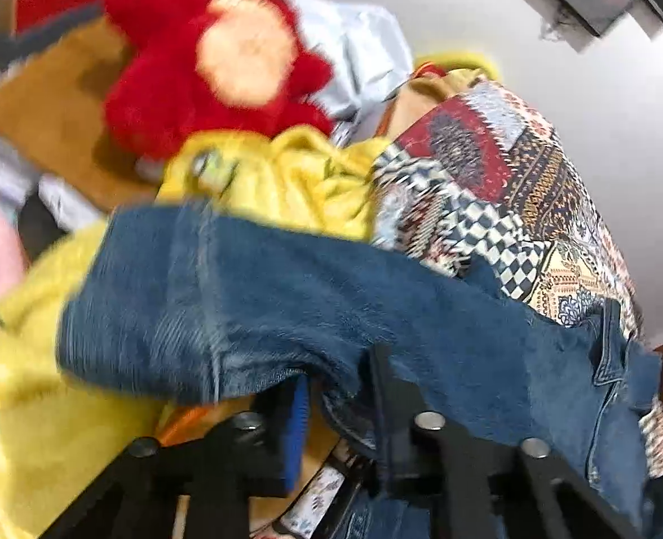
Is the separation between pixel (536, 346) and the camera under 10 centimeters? no
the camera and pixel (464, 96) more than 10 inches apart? yes
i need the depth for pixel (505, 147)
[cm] 49.1 centimeters
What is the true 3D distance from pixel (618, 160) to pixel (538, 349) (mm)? 1460 millimeters
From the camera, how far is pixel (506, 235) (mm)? 343 millimeters
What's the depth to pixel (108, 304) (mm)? 91 millimeters
